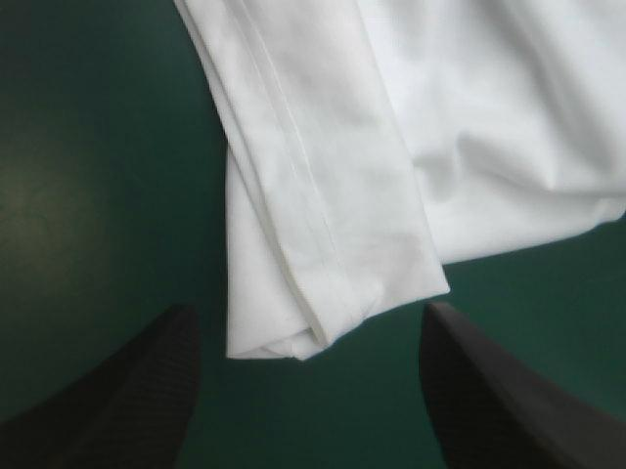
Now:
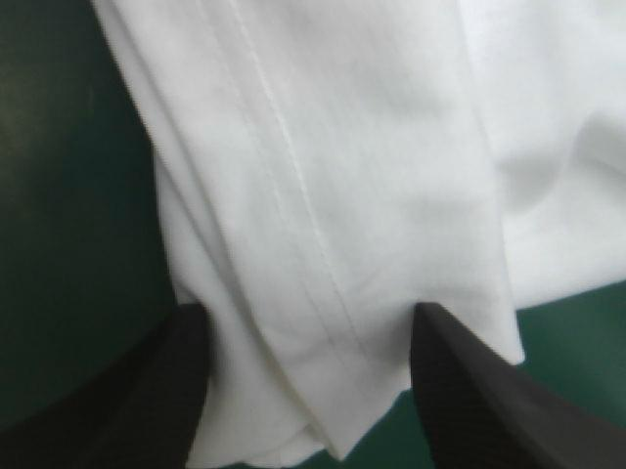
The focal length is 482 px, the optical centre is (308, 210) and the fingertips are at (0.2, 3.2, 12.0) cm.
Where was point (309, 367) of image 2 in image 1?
[309, 274]
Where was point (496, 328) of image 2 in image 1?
[426, 261]
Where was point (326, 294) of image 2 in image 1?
[319, 225]
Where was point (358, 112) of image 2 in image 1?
[335, 124]
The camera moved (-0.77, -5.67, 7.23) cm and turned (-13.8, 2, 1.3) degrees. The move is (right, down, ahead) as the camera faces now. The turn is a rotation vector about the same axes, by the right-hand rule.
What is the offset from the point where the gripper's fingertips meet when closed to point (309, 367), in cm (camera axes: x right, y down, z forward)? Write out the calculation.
In image 1: (309, 274)
Lens distortion: small
With the camera's turn undone = (309, 274) rotated by (13.8, -2, -1.3) degrees = (292, 157)
Disparity in y = 157 - 367 = -210 px
Pixels from centre = 157 - 210 = -53 px
Depth = (focal length × move down - pixels from centre × move ahead) / disparity = (482 × (-5.67) - (-53) × 7.23) / (-210) = (-2732.94 - (-383.19)) / (-210) = -2349.75 / (-210) = 11.2 cm
Right of the camera = (x - centre x) × depth / focal length = (309 - 308) × 11.2 / 482 = 0.0 cm
Down from the camera = (y - centre y) × depth / focal length = (367 - 210) × 11.2 / 482 = 3.6 cm
Offset = (right, down, depth) - fingertips = (0.0, 3.6, 11.2) - (0.2, 3.2, 12.0) = (-0.2, 0.4, -0.8) cm
Would closing now pinch that exact spot? yes
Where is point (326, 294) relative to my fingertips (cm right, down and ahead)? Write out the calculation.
In image 1: (319, 225)
Lens distortion: small
With the camera's turn undone = (319, 225) rotated by (13.8, -2, -1.3) degrees = (301, 107)
Disparity in y = 107 - 294 = -187 px
Pixels from centre = 107 - 210 = -103 px
Depth = (focal length × move down - pixels from centre × move ahead) / disparity = (482 × (-5.67) - (-103) × 7.23) / (-187) = (-2732.94 - (-744.69)) / (-187) = -1988.25 / (-187) = 10.6 cm
Right of the camera = (x - centre x) × depth / focal length = (326 - 308) × 10.6 / 482 = 0.4 cm
Down from the camera = (y - centre y) × depth / focal length = (294 - 210) × 10.6 / 482 = 1.8 cm
Offset = (right, down, depth) - fingertips = (0.4, 1.8, 10.6) - (0.2, 3.2, 12.0) = (0.2, -1.4, -1.4) cm
Would closing now pinch that exact spot? maybe
